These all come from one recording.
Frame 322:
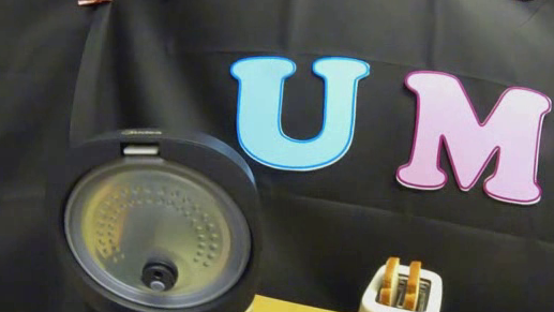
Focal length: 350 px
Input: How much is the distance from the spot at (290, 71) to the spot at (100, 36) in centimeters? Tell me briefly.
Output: They're about 64.5 cm apart.
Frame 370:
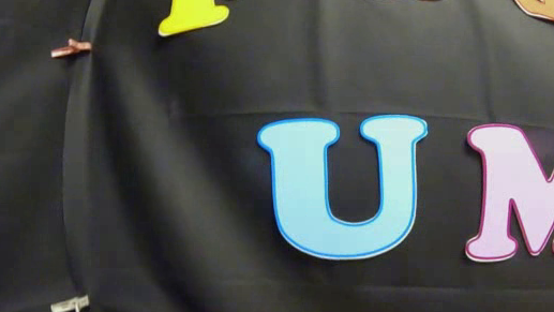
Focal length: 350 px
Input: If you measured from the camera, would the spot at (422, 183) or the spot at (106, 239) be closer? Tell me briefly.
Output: The spot at (422, 183).
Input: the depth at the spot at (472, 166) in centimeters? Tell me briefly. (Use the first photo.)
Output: Estimated at 66.7 cm.
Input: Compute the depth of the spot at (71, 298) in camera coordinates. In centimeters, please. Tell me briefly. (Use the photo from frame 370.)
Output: Its depth is about 65.3 cm.
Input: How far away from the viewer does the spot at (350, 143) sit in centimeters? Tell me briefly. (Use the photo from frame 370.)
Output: Looks like 64.7 cm.
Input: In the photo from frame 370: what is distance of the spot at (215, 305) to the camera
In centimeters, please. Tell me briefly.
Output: Looks like 64.7 cm.
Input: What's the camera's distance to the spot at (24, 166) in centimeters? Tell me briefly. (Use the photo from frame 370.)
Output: That's 62.7 cm.
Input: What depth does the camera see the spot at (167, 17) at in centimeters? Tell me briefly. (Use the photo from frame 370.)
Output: 80.9 cm from the camera.
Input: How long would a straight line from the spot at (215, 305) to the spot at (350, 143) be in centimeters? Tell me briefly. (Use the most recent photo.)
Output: They're about 46.9 cm apart.
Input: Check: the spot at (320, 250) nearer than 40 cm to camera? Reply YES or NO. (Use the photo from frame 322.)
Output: NO.
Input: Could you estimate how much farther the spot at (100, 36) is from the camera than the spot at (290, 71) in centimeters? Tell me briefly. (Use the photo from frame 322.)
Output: Around 14.0 cm deeper.
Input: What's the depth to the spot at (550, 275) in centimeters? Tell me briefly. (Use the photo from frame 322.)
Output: Somewhere near 57.7 cm.
